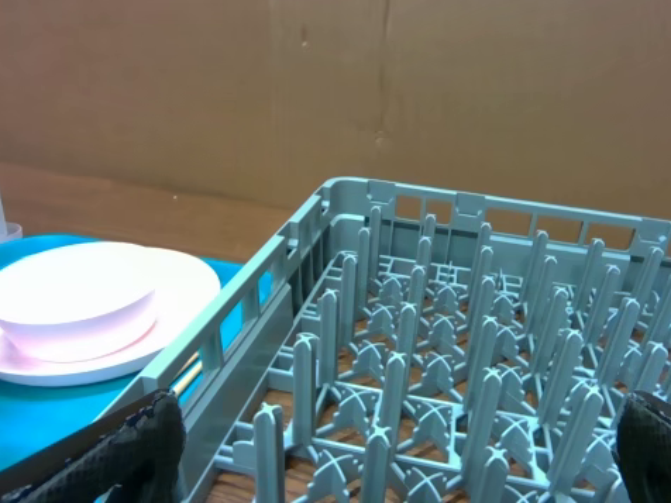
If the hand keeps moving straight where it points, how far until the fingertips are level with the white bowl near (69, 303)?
0.203 m
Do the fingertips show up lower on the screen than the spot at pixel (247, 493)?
no
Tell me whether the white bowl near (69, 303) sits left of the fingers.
yes
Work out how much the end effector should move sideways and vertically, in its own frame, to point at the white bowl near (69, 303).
left 0.235 m, then down 0.099 m
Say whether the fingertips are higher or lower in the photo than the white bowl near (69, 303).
lower
